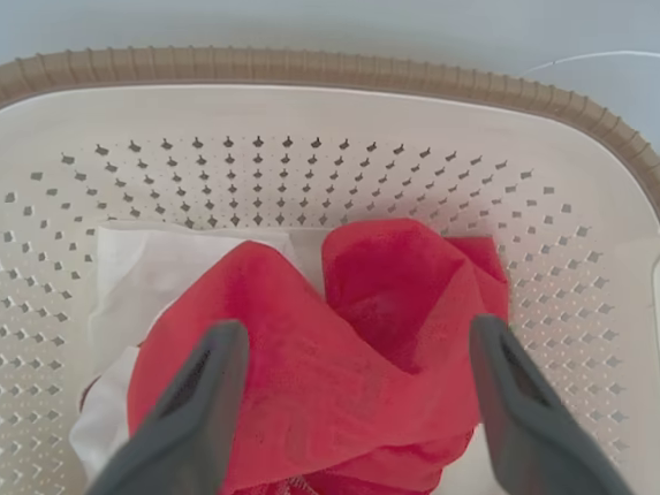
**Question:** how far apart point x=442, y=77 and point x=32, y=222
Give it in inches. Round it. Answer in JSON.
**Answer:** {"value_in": 7}

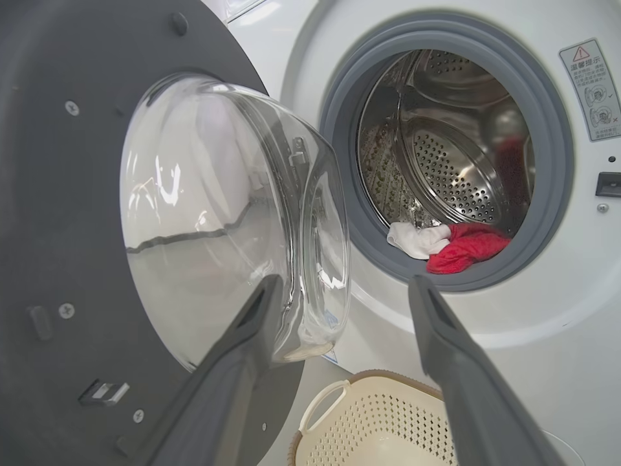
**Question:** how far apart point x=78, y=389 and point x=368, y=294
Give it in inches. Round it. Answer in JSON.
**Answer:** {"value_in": 18}

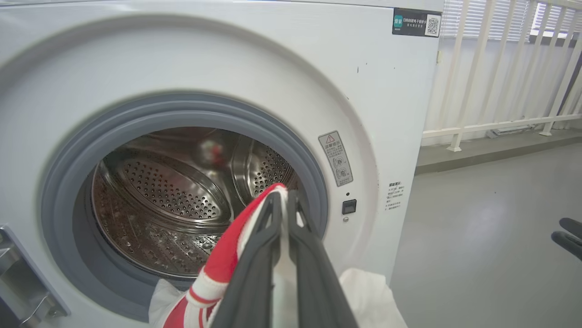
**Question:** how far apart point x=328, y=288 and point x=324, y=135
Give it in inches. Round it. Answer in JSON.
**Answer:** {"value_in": 9}

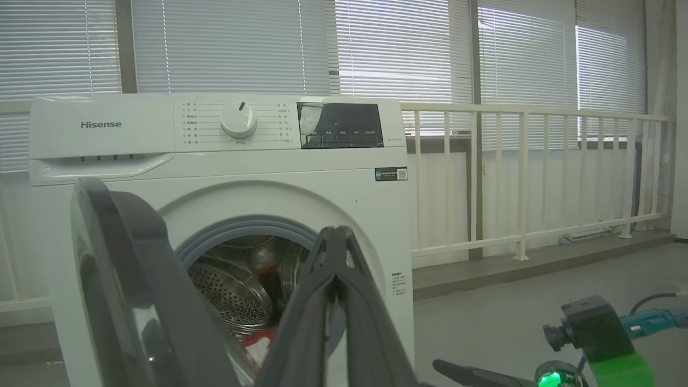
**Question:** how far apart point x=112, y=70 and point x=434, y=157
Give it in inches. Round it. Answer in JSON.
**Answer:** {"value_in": 70}

